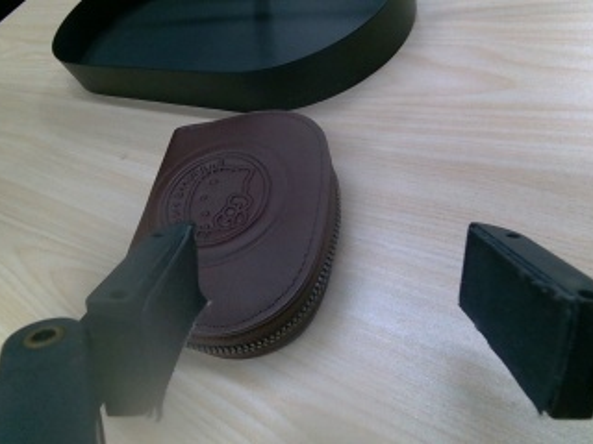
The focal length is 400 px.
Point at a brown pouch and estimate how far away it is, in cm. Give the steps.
Position in the image: (247, 182)
Edge pixels: (200, 350), (280, 111)
Apparent size = √((280 - 200)² + (350 - 111)²) = 252 px
Physical size ≈ 10.9 cm
Distance from the camera = focal length · physical size / apparent size = 400 · 10.9 / 252 = 17.3 cm
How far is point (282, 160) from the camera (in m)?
0.171
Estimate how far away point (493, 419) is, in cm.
12.0
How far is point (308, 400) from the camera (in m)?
0.140
